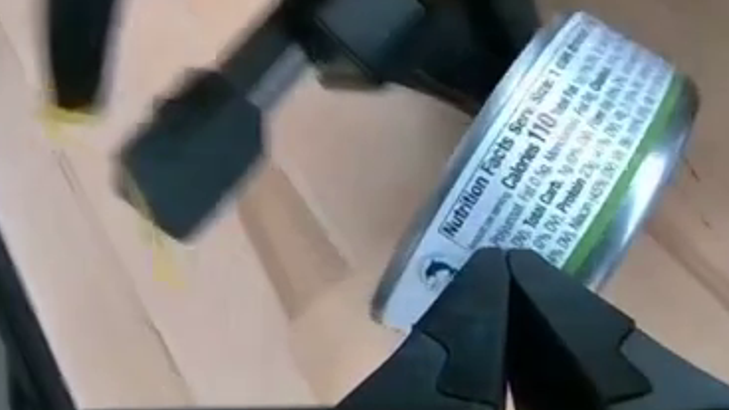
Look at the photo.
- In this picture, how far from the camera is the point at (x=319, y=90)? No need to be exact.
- 10in, roughly.
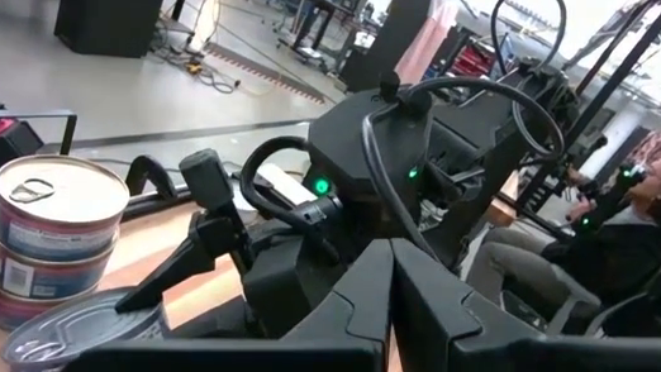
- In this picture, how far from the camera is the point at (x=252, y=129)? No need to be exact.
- 131in, roughly.
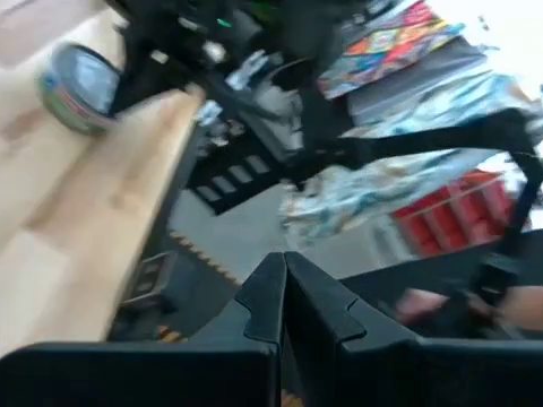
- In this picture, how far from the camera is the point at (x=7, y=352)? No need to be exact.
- 8in, roughly.
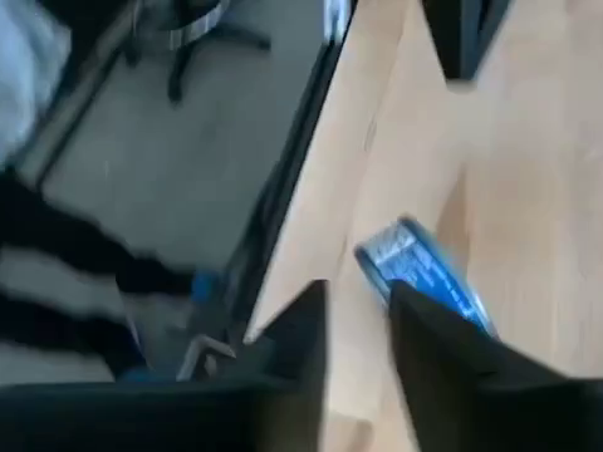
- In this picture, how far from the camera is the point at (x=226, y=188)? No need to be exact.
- 55in, roughly.
